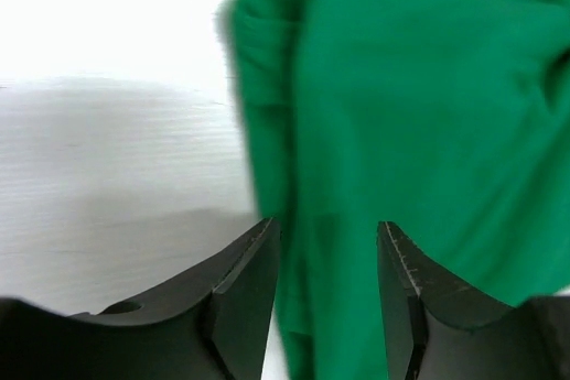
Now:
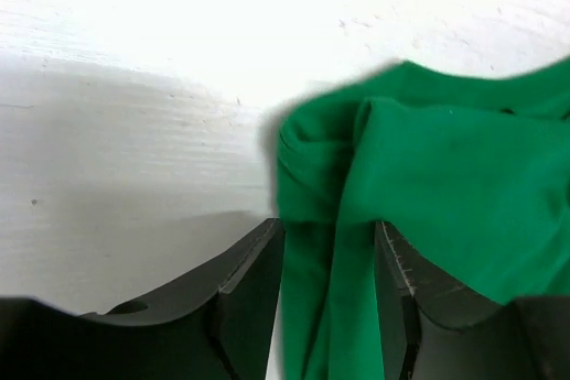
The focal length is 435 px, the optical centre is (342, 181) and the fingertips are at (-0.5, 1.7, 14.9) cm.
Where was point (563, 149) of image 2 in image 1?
[531, 28]
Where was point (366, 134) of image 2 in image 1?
[316, 5]
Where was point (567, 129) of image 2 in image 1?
[534, 8]
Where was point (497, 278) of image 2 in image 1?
[469, 162]
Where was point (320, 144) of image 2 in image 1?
[273, 22]
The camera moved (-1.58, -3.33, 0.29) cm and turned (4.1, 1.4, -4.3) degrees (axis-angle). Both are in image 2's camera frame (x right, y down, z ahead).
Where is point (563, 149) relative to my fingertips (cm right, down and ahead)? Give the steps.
In image 1: (531, 28)
Lens distortion: small
Corrected for the turn = (531, 28) rotated by (-4.1, -1.4, 4.3) degrees = (524, 77)
Disparity in y = 77 - 149 = -72 px
Pixels from centre = 77 - 181 = -104 px
Depth = (focal length * move down - pixels from centre * move ahead) / disparity = (435 * (-3.33) - (-104) * 0.29) / (-72) = (-1448.55 - (-30.16)) / (-72) = -1418.39 / (-72) = 19.7 cm
Right of the camera ≈ 10.2 cm
Down from the camera ≈ -1.5 cm
Offset = (right, down, depth) - fingertips = (10.2, -1.5, 19.7) - (-0.5, 1.7, 14.9) = (10.7, -3.2, 4.8) cm
If I closed now, would that point be between the fingertips? no
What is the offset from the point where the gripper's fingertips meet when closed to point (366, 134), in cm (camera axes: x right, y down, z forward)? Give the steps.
In image 1: (316, 5)
Lens distortion: small
Corrected for the turn = (316, 5) rotated by (-4.1, -1.4, 4.3) degrees = (318, 38)
Disparity in y = 38 - 134 = -96 px
Pixels from centre = 38 - 181 = -143 px
Depth = (focal length * move down - pixels from centre * move ahead) / disparity = (435 * (-3.33) - (-143) * 0.29) / (-96) = (-1448.55 - (-41.47)) / (-96) = -1407.08 / (-96) = 14.7 cm
Right of the camera = (x - centre x) * depth / focal length = (366 - 342) * 14.7 / 435 = 0.8 cm
Down from the camera = (y - centre y) * depth / focal length = (134 - 181) * 14.7 / 435 = -1.6 cm
Offset = (right, down, depth) - fingertips = (0.8, -1.6, 14.7) - (-0.5, 1.7, 14.9) = (1.3, -3.3, -0.2) cm
If I closed now, would that point be between the fingertips? no
